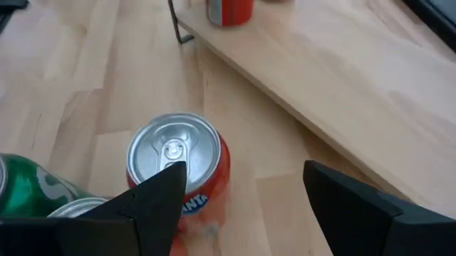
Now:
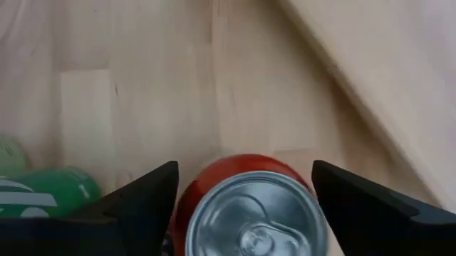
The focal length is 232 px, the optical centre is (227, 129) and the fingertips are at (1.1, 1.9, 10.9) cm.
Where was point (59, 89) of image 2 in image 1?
[95, 145]
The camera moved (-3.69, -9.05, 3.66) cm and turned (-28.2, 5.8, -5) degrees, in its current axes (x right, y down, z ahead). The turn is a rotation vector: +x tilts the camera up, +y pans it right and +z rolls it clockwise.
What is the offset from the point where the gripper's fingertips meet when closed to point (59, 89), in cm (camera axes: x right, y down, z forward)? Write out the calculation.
Match in image 1: (95, 145)
Lens distortion: small
With the camera's turn undone = (95, 145) rotated by (28.2, -5.8, 5) degrees = (49, 5)
Parallax in y = 5 - 89 = -84 px
Pixels from centre = 5 - 129 = -124 px
Depth = (focal length * move down - pixels from centre * move ahead) / parallax = (232 * (-9.05) - (-124) * 3.66) / (-84) = (-2099.6 - (-453.84)) / (-84) = -1645.76 / (-84) = 19.6 cm
Right of the camera ~ -14.4 cm
Down from the camera ~ -3.4 cm
Offset = (right, down, depth) - fingertips = (-14.4, -3.4, 19.6) - (1.1, 1.9, 10.9) = (-15.5, -5.3, 8.7) cm
Between the fingers? no
